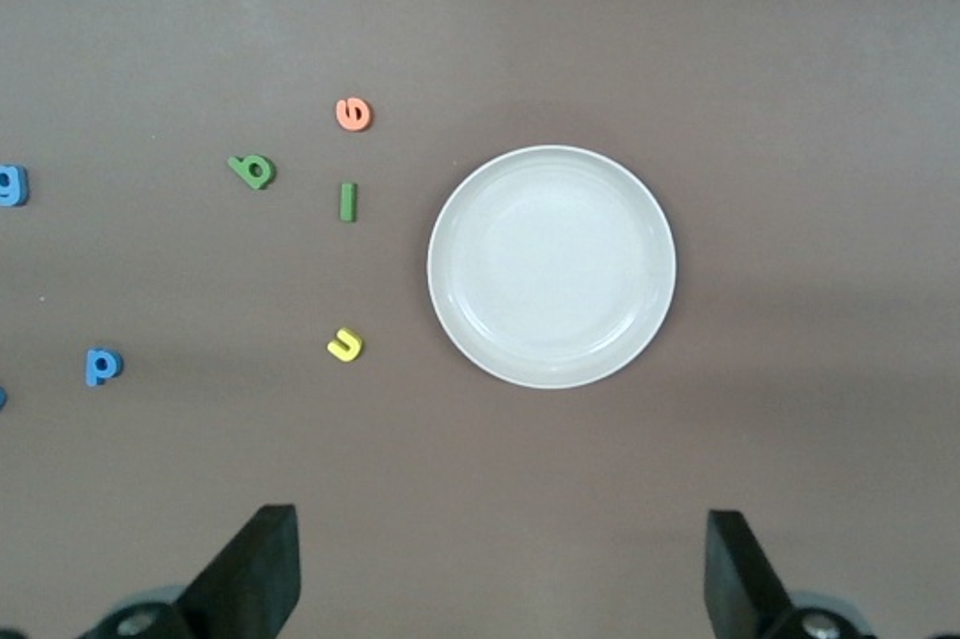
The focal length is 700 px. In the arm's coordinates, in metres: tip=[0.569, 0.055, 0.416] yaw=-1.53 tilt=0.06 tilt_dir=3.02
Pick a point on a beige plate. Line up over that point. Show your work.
Beige plate: at (550, 267)
Where the gripper would land: (540, 258)
Offset right in the image ≈ 0.008 m
Offset up in the image ≈ -0.008 m
Image right, in the arm's axes = (cos(yaw), sin(yaw)) = (cos(-1.53), sin(-1.53)) = (0.041, -0.999)
Image up, in the arm's axes = (-sin(yaw), cos(yaw)) = (0.999, 0.041)
Move = offset right × image right + offset up × image up = 0.008 × (0.041, -0.999) + (-0.008) × (0.999, 0.041) = (-0.008, -0.008) m
Goal = tip + move = (0.569, 0.055) + (-0.008, -0.008) = (0.561, 0.047) m
Distance to move = √((-0.008)² + (-0.008)²) = 0.011 m
Lined up before the move (within 0.02 m)? 0.011 < 0.02, so yes
